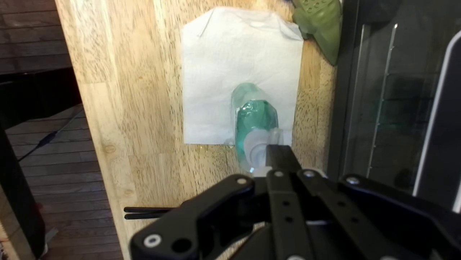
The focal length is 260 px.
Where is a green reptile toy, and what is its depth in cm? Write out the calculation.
Position in the image: (317, 13)
Edges: (301, 32), (340, 32)
Size in the image = 340 − 301 = 39 px
True size ≈ 3.9 cm
Distance from the camera = focal length × true size / size in the image = 260 × 3.9 / 39 = 26.0 cm
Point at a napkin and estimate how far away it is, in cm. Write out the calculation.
Position in the image: (242, 44)
Edges: (182, 75), (299, 76)
Size in the image = √((299 − 182)² + (76 − 75)²) = 117 px
True size ≈ 14.3 cm
Distance from the camera = focal length × true size / size in the image = 260 × 14.3 / 117 = 31.8 cm
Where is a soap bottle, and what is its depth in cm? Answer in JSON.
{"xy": [256, 131], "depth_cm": 22.3}
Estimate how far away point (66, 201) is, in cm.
142.6
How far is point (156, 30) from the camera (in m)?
0.304
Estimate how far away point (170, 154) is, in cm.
35.9
